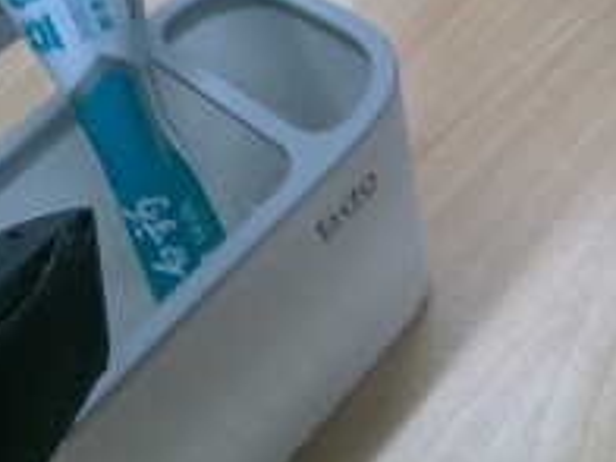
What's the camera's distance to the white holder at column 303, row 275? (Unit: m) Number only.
0.163

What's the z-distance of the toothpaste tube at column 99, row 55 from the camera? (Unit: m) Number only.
0.145

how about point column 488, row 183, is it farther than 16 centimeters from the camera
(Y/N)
Y

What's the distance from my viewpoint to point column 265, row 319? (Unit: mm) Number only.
161

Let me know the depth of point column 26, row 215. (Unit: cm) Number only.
18.7

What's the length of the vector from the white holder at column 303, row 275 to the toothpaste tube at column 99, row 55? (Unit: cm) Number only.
6.7

